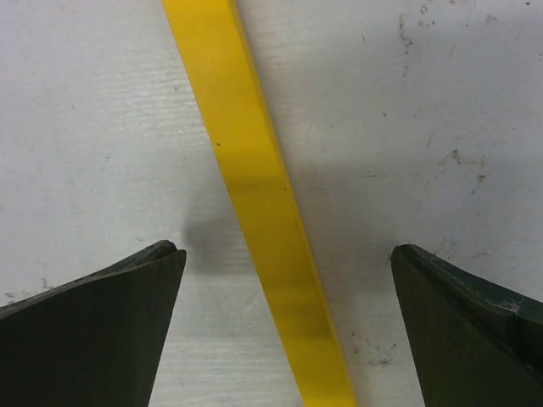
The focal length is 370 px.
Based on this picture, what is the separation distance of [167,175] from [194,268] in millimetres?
43

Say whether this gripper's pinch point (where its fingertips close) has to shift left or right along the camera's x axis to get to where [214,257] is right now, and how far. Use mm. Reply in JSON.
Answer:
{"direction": "left", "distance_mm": 30}

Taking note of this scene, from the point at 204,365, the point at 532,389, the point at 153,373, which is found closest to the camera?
the point at 532,389

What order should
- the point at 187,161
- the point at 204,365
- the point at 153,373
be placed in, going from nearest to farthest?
the point at 153,373 < the point at 187,161 < the point at 204,365

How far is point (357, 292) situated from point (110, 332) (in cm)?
10.2

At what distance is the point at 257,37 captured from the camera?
0.136 meters

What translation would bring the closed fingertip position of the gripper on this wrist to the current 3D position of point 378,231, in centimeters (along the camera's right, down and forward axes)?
(3.9, -0.7, 0.2)

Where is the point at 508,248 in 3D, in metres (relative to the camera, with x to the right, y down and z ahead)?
(0.099, 0.019, 0.146)

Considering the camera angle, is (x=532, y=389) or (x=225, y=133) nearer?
(x=532, y=389)

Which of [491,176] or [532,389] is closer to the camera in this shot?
[532,389]

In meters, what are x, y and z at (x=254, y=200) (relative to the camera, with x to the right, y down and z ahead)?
(-0.006, -0.001, 0.143)

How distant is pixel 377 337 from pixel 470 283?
0.082 meters

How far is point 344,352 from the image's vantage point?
169 millimetres

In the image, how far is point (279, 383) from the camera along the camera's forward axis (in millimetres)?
178

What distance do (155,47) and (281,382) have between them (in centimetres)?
15.8

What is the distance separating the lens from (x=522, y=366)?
63mm

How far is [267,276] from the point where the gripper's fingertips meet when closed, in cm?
1.4

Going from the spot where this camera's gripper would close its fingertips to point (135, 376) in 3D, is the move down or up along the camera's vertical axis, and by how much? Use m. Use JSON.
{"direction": "down", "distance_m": 0.032}

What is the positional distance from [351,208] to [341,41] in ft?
0.209

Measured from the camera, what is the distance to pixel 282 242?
0.146m

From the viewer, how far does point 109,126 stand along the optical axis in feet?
0.497

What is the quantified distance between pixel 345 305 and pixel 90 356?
0.352 feet

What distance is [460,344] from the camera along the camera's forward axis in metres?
0.087

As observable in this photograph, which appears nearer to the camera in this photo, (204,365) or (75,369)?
(75,369)

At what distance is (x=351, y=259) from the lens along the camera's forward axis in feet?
0.511

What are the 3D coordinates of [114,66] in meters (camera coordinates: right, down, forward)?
(-0.060, -0.053, 0.145)

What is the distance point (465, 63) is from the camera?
12.9 cm
